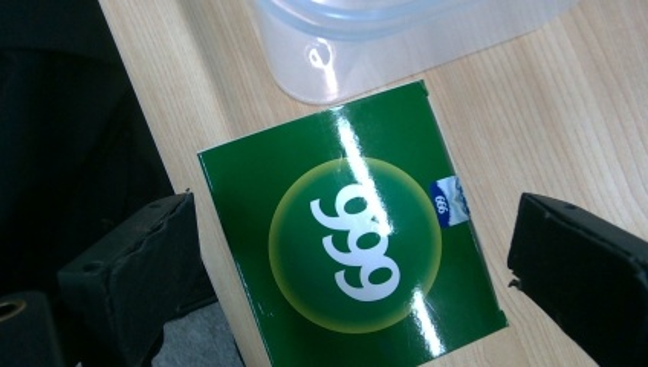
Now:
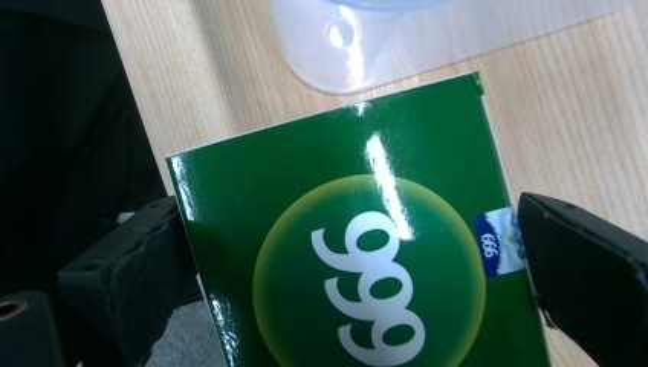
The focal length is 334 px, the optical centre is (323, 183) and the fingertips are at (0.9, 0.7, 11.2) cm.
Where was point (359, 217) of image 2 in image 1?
[344, 189]
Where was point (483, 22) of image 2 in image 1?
[435, 41]
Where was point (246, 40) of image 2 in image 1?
[240, 63]
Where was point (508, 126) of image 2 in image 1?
[462, 124]
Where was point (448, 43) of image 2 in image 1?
[408, 59]
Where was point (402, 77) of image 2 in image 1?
[372, 88]
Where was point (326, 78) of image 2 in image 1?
[309, 92]
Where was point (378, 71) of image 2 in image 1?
[352, 84]
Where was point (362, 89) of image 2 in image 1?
[340, 99]
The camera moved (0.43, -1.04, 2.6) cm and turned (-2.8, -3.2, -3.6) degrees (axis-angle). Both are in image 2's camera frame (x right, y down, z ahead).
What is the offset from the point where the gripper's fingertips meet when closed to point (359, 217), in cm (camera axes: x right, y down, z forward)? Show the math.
Match in image 1: (344, 189)
Lens distortion: small
Corrected for the turn = (344, 189) rotated by (2.8, 3.2, 3.6) degrees = (363, 175)
Shift in y = 175 − 217 = -42 px
Pixels from centre = 175 − 183 = -8 px
Depth = (focal length × move down − pixels from centre × move ahead) ÷ shift = (334 × (-1.04) − (-8) × 2.6) ÷ (-42) = (-347.36 − (-20.8)) ÷ (-42) = -326.56 ÷ (-42) = 7.8 cm
Right of the camera = (x − centre x) × depth ÷ focal length = (359 − 323) × 7.8 ÷ 334 = 0.8 cm
Down from the camera = (y − centre y) × depth ÷ focal length = (217 − 183) × 7.8 ÷ 334 = 0.8 cm
Offset = (right, down, depth) − fingertips = (0.8, 0.8, 7.8) − (0.9, 0.7, 11.2) = (-0.1, 0.1, -3.4) cm
If I closed now, would that point be between the fingertips? maybe
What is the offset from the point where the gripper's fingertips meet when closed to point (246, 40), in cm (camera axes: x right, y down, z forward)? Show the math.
Match in image 1: (240, 63)
Lens distortion: small
Corrected for the turn = (240, 63) rotated by (2.8, 3.2, 3.6) degrees = (266, 41)
Shift in x = 266 − 246 = 20 px
Pixels from centre = 266 − 323 = -57 px
Depth = (focal length × move right − pixels from centre × move ahead) ÷ shift = (334 × 0.43 − (-57) × 2.6) ÷ 20 = (143.62 − (-148.2)) ÷ 20 = 291.82 ÷ 20 = 14.6 cm
Right of the camera = (x − centre x) × depth ÷ focal length = (246 − 323) × 14.6 ÷ 334 = -3.4 cm
Down from the camera = (y − centre y) × depth ÷ focal length = (40 − 183) × 14.6 ÷ 334 = -6.3 cm
Offset = (right, down, depth) − fingertips = (-3.4, -6.3, 14.6) − (0.9, 0.7, 11.2) = (-4.3, -7.0, 3.4) cm
If I closed now, would that point be between the fingertips? no
